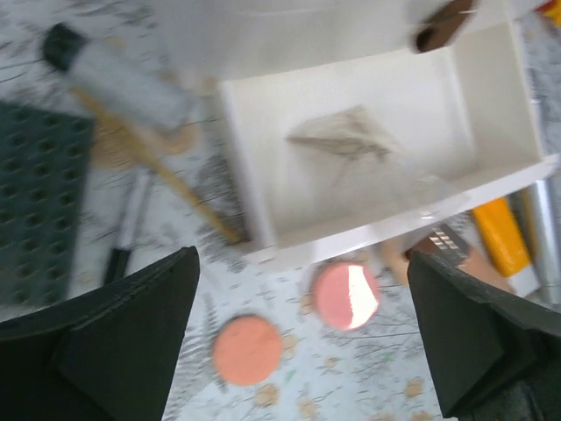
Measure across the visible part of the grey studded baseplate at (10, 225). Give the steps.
Real size ≈ 12.3 cm
Edges: (9, 303), (14, 105)
Size in pixels = √((14 − 9)² + (303 − 105)²) = 198 px
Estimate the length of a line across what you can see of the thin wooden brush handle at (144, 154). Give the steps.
Real size ≈ 15.0 cm
Edges: (78, 89), (235, 242)
Size in pixels = √((235 − 78)² + (242 − 89)²) = 219 px
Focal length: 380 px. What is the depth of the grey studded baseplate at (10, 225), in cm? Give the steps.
Distance from the camera = focal length × real size / size in pixels = 380 × 12.3 / 198 = 23.6 cm
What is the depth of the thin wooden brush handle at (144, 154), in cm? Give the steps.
Distance from the camera = focal length × real size / size in pixels = 380 × 15.0 / 219 = 26.0 cm
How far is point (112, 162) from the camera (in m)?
0.262
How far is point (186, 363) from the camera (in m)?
0.277
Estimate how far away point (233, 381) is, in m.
0.283
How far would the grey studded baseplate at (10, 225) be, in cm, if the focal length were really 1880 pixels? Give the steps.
Distance from the camera = focal length × real size / size in pixels = 1880 × 12.3 / 198 = 116.8 cm
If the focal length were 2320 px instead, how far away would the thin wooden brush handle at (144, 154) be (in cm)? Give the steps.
Distance from the camera = focal length × real size / size in pixels = 2320 × 15.0 / 219 = 158.9 cm
